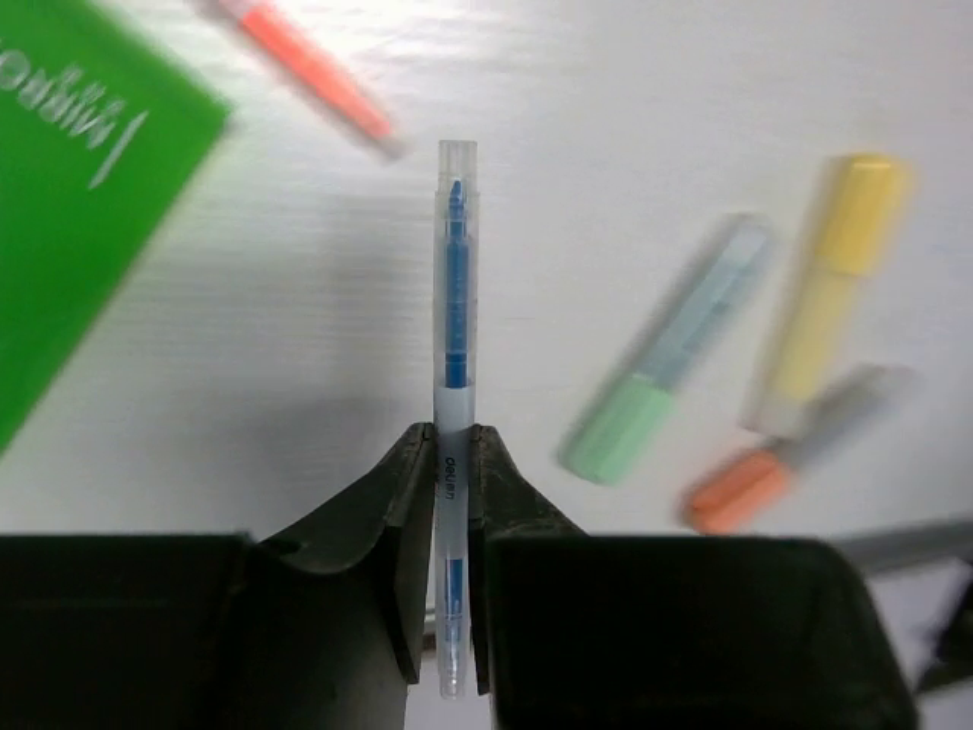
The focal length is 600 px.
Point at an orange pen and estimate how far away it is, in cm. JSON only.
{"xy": [312, 76], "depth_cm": 16.7}
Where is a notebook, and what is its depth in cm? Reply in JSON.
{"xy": [76, 198], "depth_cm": 15.0}
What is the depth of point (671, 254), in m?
0.223
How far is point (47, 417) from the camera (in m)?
0.177
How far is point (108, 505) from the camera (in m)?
0.191
